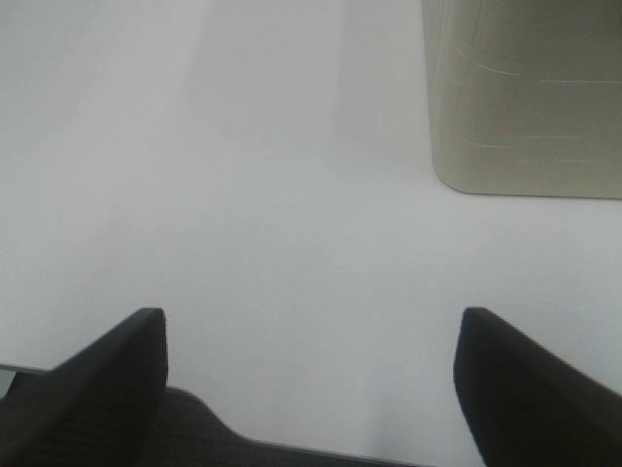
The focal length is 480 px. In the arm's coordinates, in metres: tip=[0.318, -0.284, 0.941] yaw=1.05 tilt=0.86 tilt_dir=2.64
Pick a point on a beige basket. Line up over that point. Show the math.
Beige basket: pixel (525, 97)
Where the gripper would land: (313, 428)
Offset right in the image: about 0.131 m
Offset up in the image: about 0.175 m
Image right, in the arm's axes = (cos(yaw), sin(yaw)) = (cos(1.05), sin(1.05)) = (0.498, 0.867)
Image up, in the arm's axes = (-sin(yaw), cos(yaw)) = (-0.867, 0.498)
Move = offset right * image right + offset up * image up = 0.131 * (0.498, 0.867) + 0.175 * (-0.867, 0.498) = (-0.086, 0.201) m
New position = tip + move = (0.318, -0.284) + (-0.086, 0.201) = (0.232, -0.083) m
Distance to move = sqrt((-0.086)^2 + 0.201^2) = 0.219 m
Lined up already (within 0.02 m)? 0.219 >= 0.02, so no
